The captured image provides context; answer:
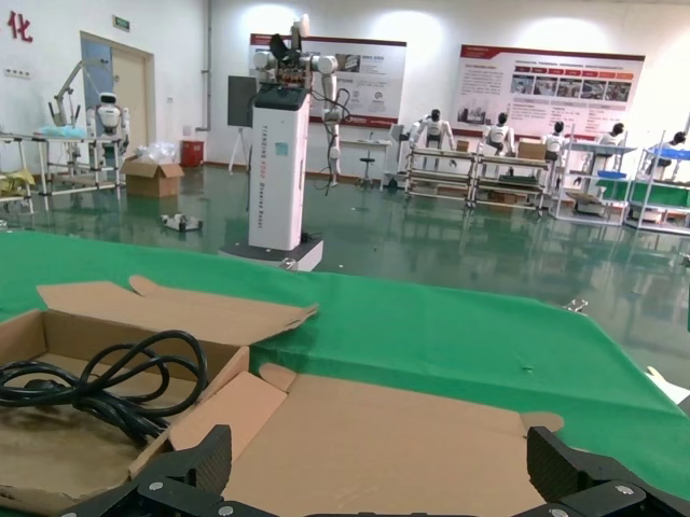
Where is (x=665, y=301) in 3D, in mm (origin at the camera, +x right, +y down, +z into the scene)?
(2531, 318, 3319)

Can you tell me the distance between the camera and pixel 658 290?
355.2 centimetres

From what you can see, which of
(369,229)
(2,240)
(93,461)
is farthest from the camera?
(369,229)

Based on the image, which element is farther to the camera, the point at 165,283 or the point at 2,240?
the point at 2,240

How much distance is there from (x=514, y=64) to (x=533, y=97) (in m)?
0.551

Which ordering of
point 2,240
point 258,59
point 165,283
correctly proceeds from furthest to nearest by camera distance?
point 258,59
point 2,240
point 165,283

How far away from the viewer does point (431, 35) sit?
6.201m

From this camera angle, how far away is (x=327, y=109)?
2734 mm

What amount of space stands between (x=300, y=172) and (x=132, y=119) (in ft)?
16.107

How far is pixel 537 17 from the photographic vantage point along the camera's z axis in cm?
590.7

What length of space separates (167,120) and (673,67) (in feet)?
24.262

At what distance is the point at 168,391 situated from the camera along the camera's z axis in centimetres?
42.7

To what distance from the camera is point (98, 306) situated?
50.2 centimetres

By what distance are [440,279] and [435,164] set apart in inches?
139.61

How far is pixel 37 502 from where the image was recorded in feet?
0.837

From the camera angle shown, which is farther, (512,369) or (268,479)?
(512,369)

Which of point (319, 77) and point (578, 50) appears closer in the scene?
point (319, 77)

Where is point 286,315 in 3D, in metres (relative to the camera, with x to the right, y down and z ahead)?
(-0.085, 0.075, 0.591)

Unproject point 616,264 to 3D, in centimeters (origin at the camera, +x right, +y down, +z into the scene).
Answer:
(267.7, 3.4, 417.0)

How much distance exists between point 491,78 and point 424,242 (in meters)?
3.436

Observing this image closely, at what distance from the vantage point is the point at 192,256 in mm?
823

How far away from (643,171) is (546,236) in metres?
1.901

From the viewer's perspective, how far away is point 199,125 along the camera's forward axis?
720.4cm
